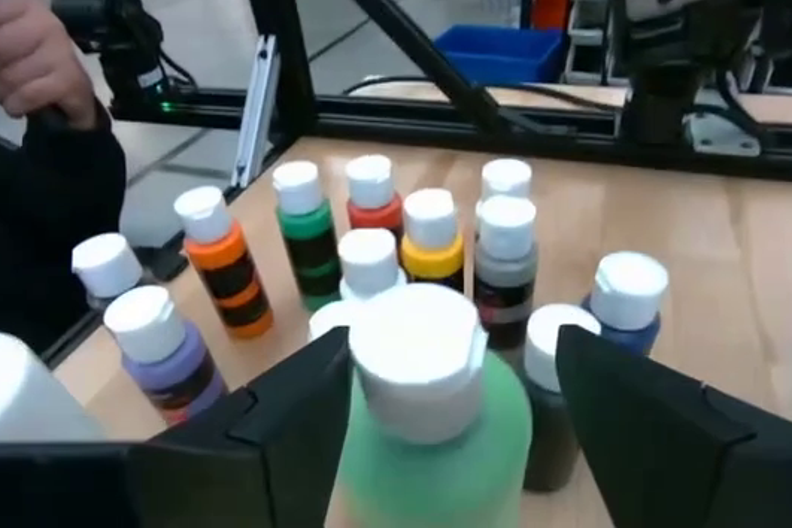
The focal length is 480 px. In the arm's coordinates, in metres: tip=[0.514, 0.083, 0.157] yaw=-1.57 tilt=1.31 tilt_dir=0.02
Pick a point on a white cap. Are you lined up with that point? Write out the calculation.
White cap: at (412, 342)
Going straight down, the gripper lands at: (452, 344)
Offset right in the picture: about -0.008 m
Offset up in the picture: about -0.011 m
Picture right, in the arm's axes = (cos(yaw), sin(yaw)) = (cos(-1.57), sin(-1.57)) = (0.001, -1.000)
Picture up, in the arm's axes = (-sin(yaw), cos(yaw)) = (1.000, 0.001)
Move = offset right * picture right + offset up * picture up = -0.008 * (0.001, -1.000) + (-0.011) * (1.000, 0.001) = (-0.011, 0.008) m
Goal = tip + move = (0.514, 0.083) + (-0.011, 0.008) = (0.503, 0.091) m
Distance to move = sqrt((-0.011)^2 + 0.008^2) = 0.014 m
Lined up (within 0.02 m)? 0.014 < 0.02, so yes
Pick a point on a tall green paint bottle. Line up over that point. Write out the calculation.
Tall green paint bottle: at (434, 437)
Going straight down, the gripper lands at: (452, 344)
Offset right in the picture: about -0.005 m
Offset up in the picture: about -0.019 m
Picture right, in the arm's axes = (cos(yaw), sin(yaw)) = (cos(-1.57), sin(-1.57)) = (0.001, -1.000)
Picture up, in the arm's axes = (-sin(yaw), cos(yaw)) = (1.000, 0.001)
Move = offset right * picture right + offset up * picture up = -0.005 * (0.001, -1.000) + (-0.019) * (1.000, 0.001) = (-0.019, 0.005) m
Goal = tip + move = (0.514, 0.083) + (-0.019, 0.005) = (0.495, 0.088) m
Distance to move = sqrt((-0.019)^2 + 0.005^2) = 0.01965 m
Lined up before moving (within 0.02 m)? 0.01965 < 0.02, so yes
